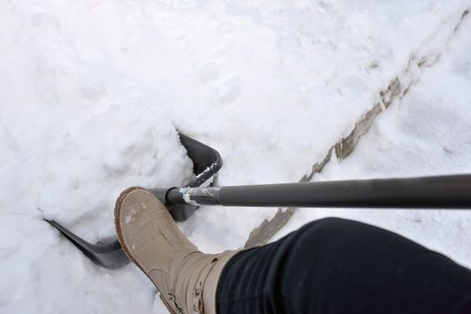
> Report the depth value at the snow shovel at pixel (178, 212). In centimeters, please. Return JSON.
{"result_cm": 113.3}
